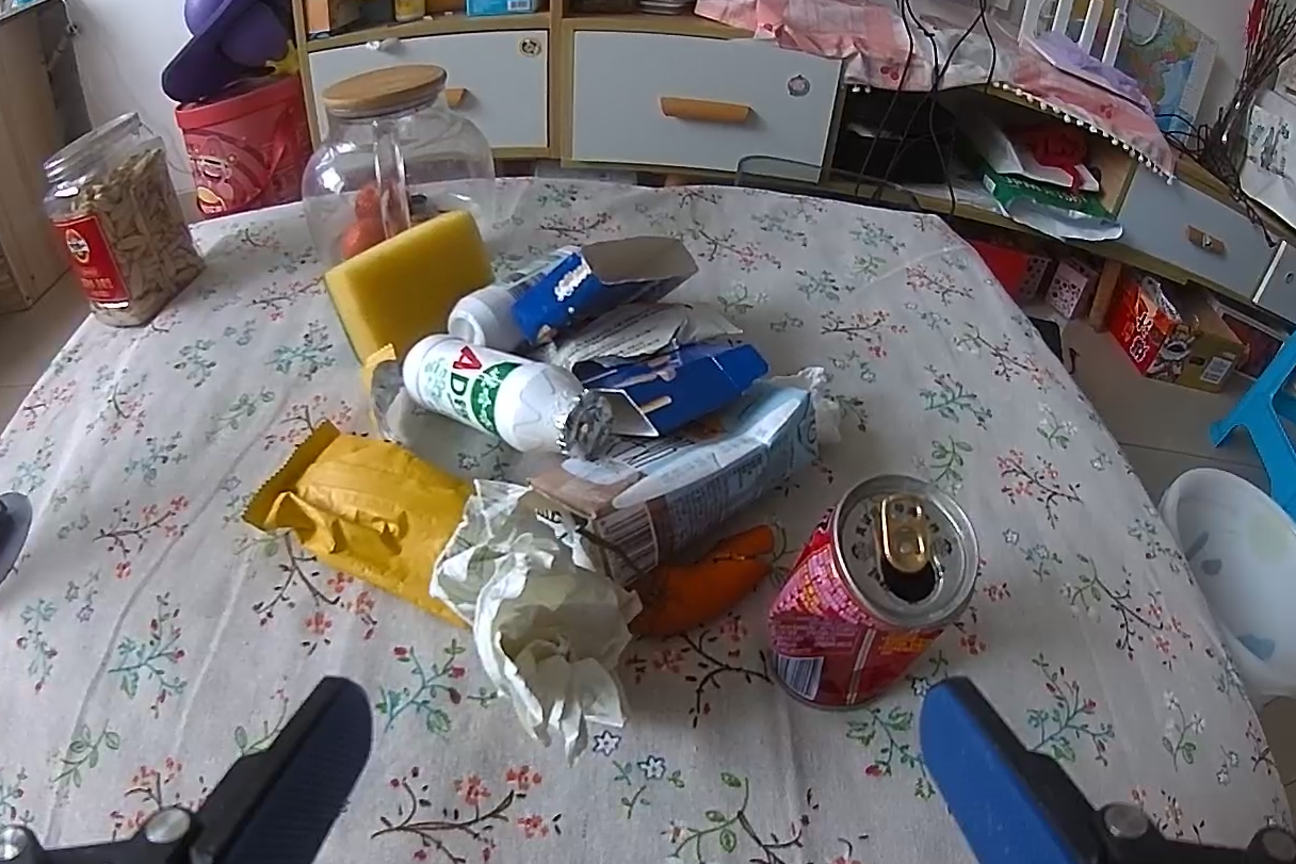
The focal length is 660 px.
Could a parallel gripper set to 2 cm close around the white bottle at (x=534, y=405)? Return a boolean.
False
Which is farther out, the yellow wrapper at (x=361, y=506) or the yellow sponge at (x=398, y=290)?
The yellow sponge
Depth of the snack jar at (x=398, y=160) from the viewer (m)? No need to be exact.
Around 0.31 m
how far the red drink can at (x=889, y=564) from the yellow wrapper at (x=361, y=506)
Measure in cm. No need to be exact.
Around 20 cm
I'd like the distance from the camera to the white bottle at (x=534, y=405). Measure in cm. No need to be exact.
Around 24 cm
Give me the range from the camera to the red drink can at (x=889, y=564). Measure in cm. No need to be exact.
Around 18 cm
